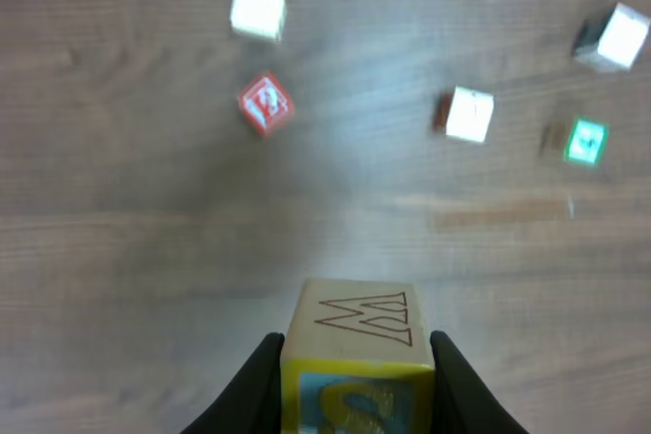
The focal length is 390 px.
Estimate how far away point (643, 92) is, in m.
0.320
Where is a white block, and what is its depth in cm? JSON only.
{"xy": [471, 115], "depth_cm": 28.4}
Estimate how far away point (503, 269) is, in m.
0.347
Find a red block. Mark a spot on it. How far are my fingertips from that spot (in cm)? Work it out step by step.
Where the fingertips would meet: at (342, 356), depth ≈ 9.5 cm
Red block: at (263, 101), depth ≈ 27.0 cm
Forward = object depth - fingertip depth = 27.0 - 9.5 = 17.5 cm
Right of the fingertips ≈ -5.6 cm
Down from the fingertips ≈ -11.4 cm
Total distance = sqrt(forward^2 + right^2 + down^2) = sqrt(17.5^2 + (-5.6)^2 + (-11.4)^2) = 21.6 cm
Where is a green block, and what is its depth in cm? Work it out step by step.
Position in the image: (585, 140)
Edge pixels: (580, 164), (591, 121)
Size in pixels = sqrt((591 - 580)^2 + (164 - 121)^2) = 44 px
Physical size ≈ 3.3 cm
Distance = focal length * physical size / size in pixels = 390 * 3.3 / 44 = 29.2 cm
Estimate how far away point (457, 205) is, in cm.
33.0
